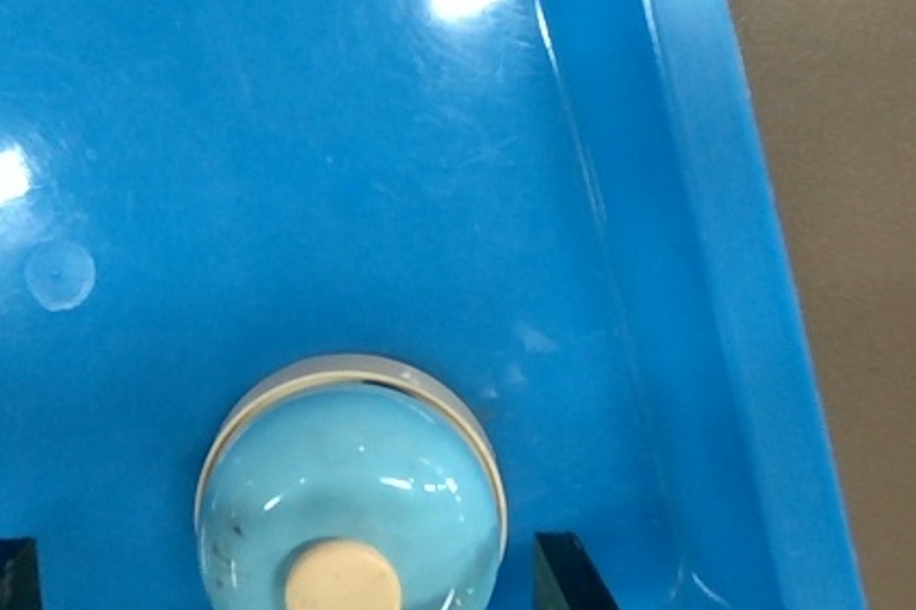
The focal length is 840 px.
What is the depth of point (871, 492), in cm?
18.2
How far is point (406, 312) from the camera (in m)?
0.181
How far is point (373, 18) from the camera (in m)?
0.174
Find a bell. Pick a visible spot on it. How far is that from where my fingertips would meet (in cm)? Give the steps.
Where the fingertips would meet: at (284, 550), depth ≈ 16.4 cm
Bell: at (351, 550), depth ≈ 14.7 cm
Ahead = object depth − fingertip depth = 14.7 − 16.4 = -1.7 cm
Right of the fingertips ≈ 1.3 cm
Down from the fingertips ≈ -0.6 cm
Distance = √(ahead² + right² + down²) = √((-1.7)² + 1.3² + (-0.6)²) = 2.2 cm
